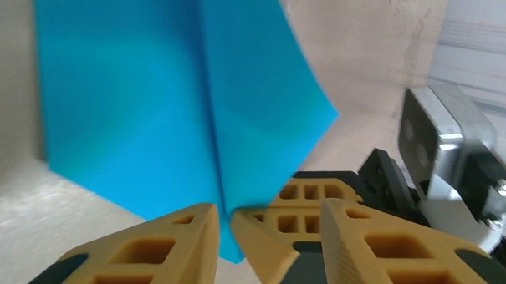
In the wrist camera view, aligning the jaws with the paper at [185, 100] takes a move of 32 millimetres left and 14 millimetres up.
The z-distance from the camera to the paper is 127 millimetres.
